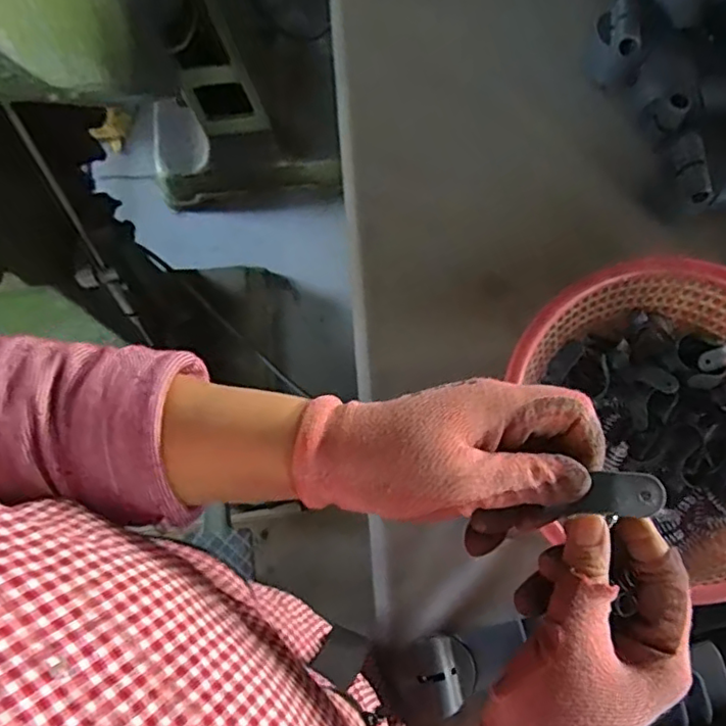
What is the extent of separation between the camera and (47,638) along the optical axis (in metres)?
0.205

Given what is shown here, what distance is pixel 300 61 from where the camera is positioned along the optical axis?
1582 mm

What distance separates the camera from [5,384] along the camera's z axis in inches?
11.69

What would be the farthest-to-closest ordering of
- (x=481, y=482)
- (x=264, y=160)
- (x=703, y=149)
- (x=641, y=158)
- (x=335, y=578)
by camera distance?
(x=264, y=160) > (x=335, y=578) > (x=641, y=158) > (x=703, y=149) > (x=481, y=482)

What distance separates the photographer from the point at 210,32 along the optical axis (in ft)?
4.236

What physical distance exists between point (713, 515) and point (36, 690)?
0.561 metres

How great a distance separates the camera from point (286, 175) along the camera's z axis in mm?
1587

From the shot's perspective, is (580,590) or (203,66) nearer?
(580,590)

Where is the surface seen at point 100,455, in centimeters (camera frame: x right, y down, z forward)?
(-11.1, 4.4, 28.8)

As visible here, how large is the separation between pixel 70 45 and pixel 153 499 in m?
0.608

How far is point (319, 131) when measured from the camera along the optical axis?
1.515 metres

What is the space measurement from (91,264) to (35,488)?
2.459ft

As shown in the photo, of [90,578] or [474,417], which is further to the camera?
[474,417]

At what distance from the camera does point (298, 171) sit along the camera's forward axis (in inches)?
62.20

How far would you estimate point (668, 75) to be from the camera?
0.656 meters

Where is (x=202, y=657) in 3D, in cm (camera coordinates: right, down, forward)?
(-5.9, 11.2, 23.0)

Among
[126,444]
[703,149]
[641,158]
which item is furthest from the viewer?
[641,158]

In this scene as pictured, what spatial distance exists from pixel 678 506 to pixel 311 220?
126.7 cm

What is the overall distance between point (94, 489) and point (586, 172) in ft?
2.140

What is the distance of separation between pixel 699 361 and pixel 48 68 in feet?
2.202

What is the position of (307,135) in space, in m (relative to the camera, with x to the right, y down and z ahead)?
(-0.105, -0.489, 1.526)

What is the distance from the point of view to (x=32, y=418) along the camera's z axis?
0.292 m

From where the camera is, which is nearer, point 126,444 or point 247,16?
point 126,444
